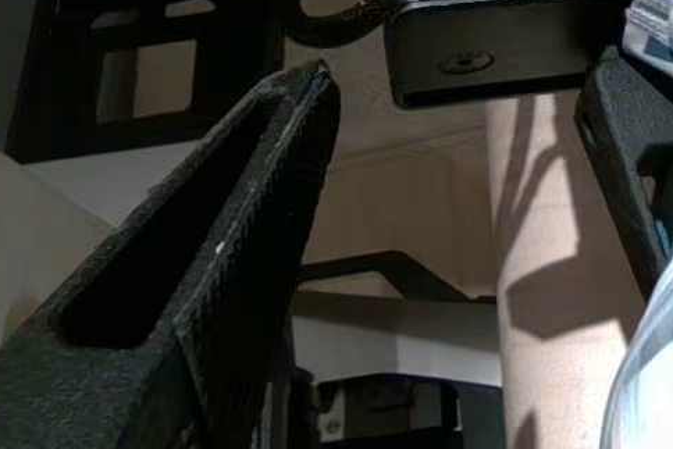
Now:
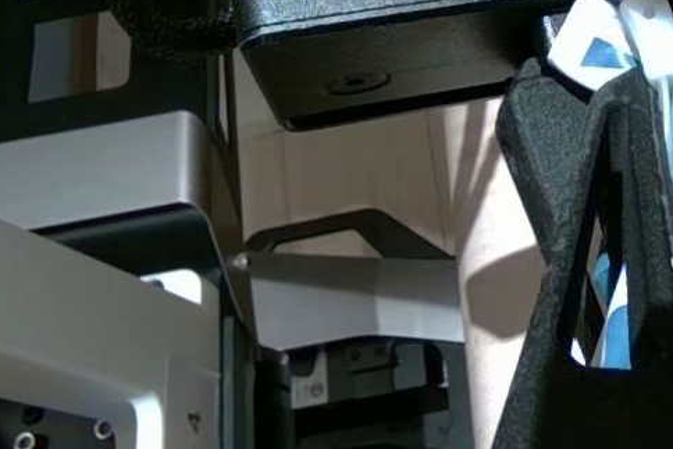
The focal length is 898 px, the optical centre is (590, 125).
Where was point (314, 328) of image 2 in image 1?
[337, 364]
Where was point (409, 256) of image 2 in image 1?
[430, 298]
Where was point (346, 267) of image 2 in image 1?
[369, 306]
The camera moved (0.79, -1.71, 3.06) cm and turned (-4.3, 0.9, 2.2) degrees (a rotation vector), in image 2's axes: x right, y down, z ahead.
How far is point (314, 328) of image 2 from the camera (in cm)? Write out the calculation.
In image 1: (337, 364)
Lens distortion: small
Corrected for the turn = (337, 364) rotated by (4.3, -0.9, -2.2) degrees = (334, 304)
Disparity in y = 304 − 328 = -24 px
Pixels from centre = 304 − 125 = 179 px
Depth = (focal length × move down − pixels from centre × move ahead) / disparity = (898 × (-1.71) − 179 × 3.06) / (-24) = (-1535.58 − 547.74) / (-24) = -2083.32 / (-24) = 86.8 cm
